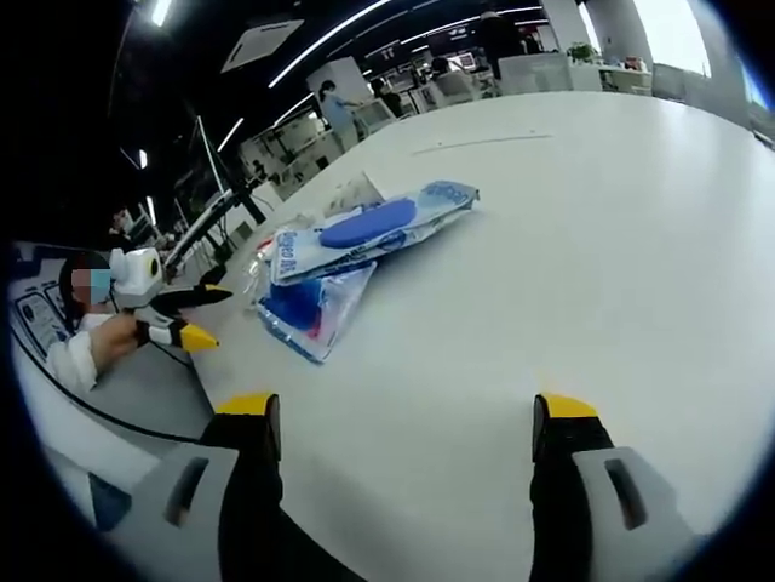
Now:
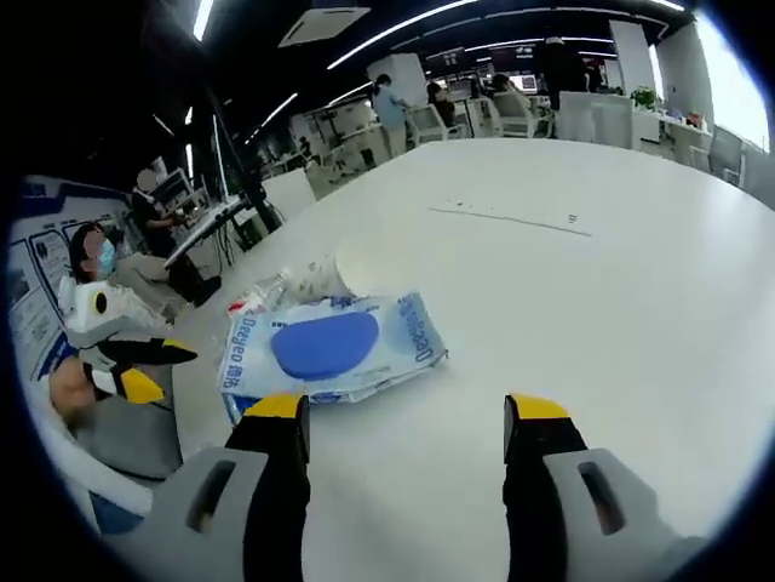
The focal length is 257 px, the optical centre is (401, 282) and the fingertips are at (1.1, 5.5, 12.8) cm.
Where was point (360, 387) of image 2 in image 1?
[421, 224]
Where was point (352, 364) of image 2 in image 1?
[405, 222]
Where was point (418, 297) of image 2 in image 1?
[440, 181]
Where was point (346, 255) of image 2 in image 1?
[370, 173]
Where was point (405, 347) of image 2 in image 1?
[443, 203]
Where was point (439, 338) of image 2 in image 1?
[470, 186]
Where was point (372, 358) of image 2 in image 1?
[419, 215]
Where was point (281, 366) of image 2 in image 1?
[334, 247]
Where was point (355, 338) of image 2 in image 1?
[398, 212]
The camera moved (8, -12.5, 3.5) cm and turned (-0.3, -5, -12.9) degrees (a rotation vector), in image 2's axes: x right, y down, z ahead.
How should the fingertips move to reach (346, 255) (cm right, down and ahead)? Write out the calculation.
Same point in image 1: (370, 173)
Lens distortion: too large to triangulate
Depth ≈ 28.2 cm
Right of the camera ≈ -6.1 cm
Down from the camera ≈ -3.1 cm
Offset = (right, down, depth) - fingertips = (-6.1, -3.1, 28.2) - (1.1, 5.5, 12.8) = (-7.2, -8.6, 15.4) cm
Would the fingertips close on that exact spot? no
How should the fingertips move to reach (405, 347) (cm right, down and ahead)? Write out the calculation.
Same point in image 1: (443, 203)
Lens distortion: small
With the camera's turn undone = (443, 203) rotated by (0.3, 5, 12.9) degrees = (484, 214)
Shift in y = 214 - 347 = -133 px
Pixels from centre = 214 - 282 = -68 px
Depth = (focal length * move down - pixels from centre * move ahead) / shift = (257 * (-12.5) - (-68) * 3.5) / (-133) = (-3212.5 - (-238)) / (-133) = -2974.5 / (-133) = 22.4 cm
Right of the camera = (x - centre x) * depth / focal length = (405 - 401) * 22.4 / 257 = 0.3 cm
Down from the camera = (y - centre y) * depth / focal length = (347 - 282) * 22.4 / 257 = 5.7 cm
Offset = (right, down, depth) - fingertips = (0.3, 5.7, 22.4) - (1.1, 5.5, 12.8) = (-0.8, 0.2, 9.6) cm
Would the fingertips close on that exact spot? no
